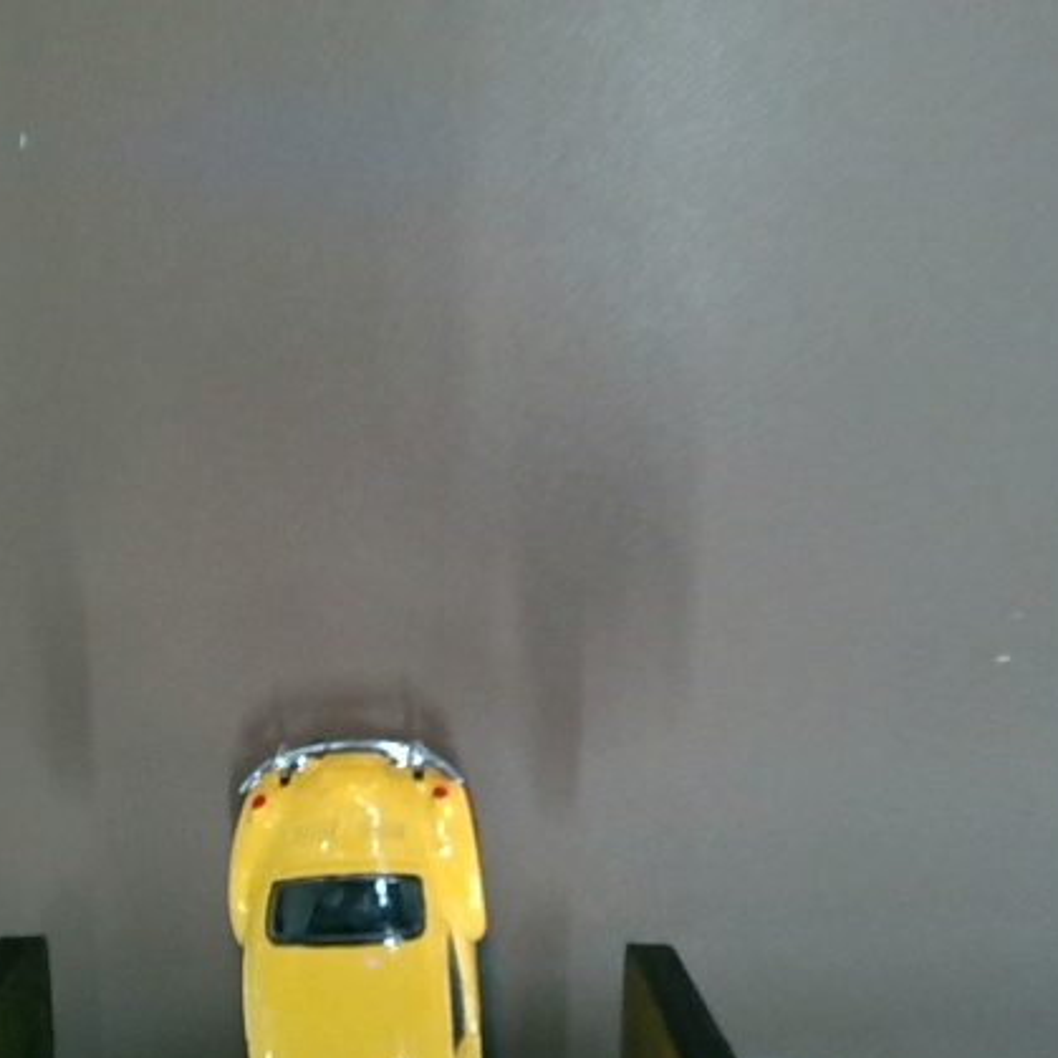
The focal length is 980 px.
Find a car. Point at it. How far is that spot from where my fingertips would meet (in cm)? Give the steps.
Where the fingertips would meet: at (345, 965), depth ≈ 16.4 cm
Car: at (357, 869), depth ≈ 16.1 cm
Ahead = object depth − fingertip depth = 16.1 − 16.4 = -0.3 cm
Right of the fingertips ≈ 0.2 cm
Down from the fingertips ≈ -1.7 cm
Distance = √(ahead² + right² + down²) = √((-0.3)² + 0.2² + (-1.7)²) = 1.7 cm
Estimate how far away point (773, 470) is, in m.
0.177
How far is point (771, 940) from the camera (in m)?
0.188
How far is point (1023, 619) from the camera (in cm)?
17.8
